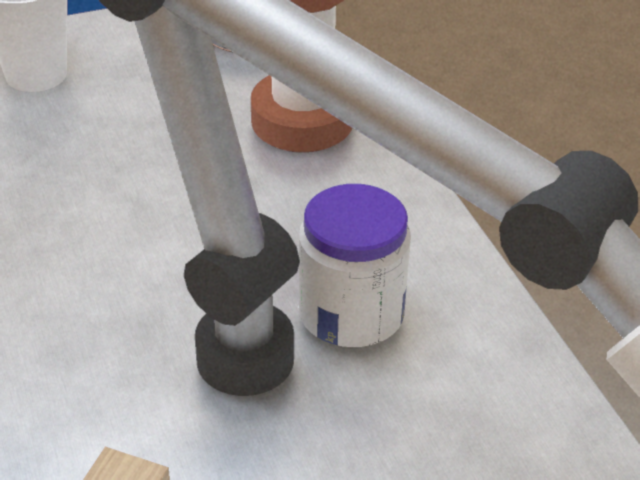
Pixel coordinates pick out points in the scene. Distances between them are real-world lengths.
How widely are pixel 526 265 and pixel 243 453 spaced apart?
0.907 feet

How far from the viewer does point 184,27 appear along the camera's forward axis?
74.1 cm

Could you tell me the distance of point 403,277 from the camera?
906mm

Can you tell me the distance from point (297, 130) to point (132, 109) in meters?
0.177

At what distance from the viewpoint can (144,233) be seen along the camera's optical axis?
3.378 feet

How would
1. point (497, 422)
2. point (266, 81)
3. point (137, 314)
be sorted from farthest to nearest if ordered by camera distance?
point (266, 81), point (137, 314), point (497, 422)

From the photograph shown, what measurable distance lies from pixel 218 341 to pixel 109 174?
270 mm

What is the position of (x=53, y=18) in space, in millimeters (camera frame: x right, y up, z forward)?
(-251, 209, 1139)

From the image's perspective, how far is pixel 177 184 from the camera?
108.1cm

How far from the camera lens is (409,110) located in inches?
26.90

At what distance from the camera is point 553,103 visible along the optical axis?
8.591ft

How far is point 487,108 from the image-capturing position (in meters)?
2.600

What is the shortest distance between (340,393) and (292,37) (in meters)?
0.306

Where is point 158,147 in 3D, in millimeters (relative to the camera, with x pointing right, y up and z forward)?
(-150, 86, 1122)

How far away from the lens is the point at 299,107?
1107 mm

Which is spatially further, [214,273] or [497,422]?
[497,422]

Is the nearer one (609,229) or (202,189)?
(609,229)
